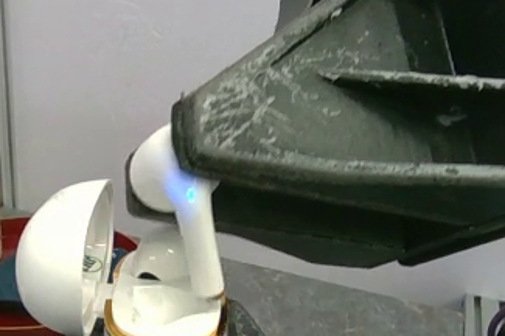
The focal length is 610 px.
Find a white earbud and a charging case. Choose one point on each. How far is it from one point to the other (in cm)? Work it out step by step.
White earbud: at (170, 190), depth: about 10.6 cm
Charging case: at (165, 332), depth: about 10.5 cm
Gap in the image plane: about 2.4 cm
Depth gap = 10.6 - 10.5 = 0.1 cm
Total distance = sqrt(gap in the image plane^2 + depth gap^2) = sqrt(2.4^2 + 0.1^2) = 2.4 cm
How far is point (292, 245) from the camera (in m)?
0.141
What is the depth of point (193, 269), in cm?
10.9
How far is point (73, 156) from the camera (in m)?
0.960
